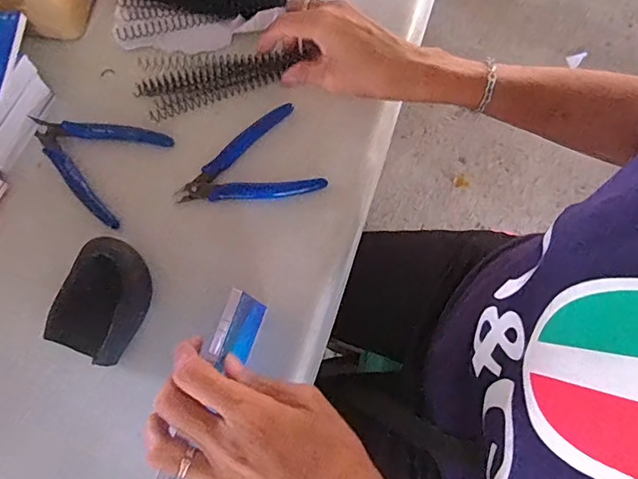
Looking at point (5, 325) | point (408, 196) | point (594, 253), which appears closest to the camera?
point (594, 253)

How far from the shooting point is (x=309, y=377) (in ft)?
1.251

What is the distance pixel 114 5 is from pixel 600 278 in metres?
0.455

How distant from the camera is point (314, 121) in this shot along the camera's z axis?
1.385ft

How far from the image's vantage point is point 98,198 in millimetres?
407

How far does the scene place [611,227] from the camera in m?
0.268

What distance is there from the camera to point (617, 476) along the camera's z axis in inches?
8.76

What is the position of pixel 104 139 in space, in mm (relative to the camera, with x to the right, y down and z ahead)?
(-182, -85, 415)

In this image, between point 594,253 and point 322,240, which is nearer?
point 594,253

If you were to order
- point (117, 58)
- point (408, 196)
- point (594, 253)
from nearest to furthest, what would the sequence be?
point (594, 253)
point (117, 58)
point (408, 196)

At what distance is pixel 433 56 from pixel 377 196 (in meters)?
0.852

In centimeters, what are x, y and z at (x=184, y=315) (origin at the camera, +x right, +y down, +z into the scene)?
(-10.5, 5.9, 39.2)

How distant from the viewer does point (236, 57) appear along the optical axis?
430 millimetres

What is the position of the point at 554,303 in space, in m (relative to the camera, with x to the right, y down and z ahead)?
(0.140, 0.037, 0.292)

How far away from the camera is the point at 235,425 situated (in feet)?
0.910

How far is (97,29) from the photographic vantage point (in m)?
0.449

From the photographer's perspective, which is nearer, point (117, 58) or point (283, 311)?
point (283, 311)

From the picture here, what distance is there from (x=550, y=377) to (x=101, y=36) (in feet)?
1.503

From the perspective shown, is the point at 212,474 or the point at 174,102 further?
the point at 174,102

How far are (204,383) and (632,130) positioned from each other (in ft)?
1.127

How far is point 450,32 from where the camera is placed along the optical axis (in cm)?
130.9

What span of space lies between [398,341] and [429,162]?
74.5 cm

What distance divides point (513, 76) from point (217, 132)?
24.8cm
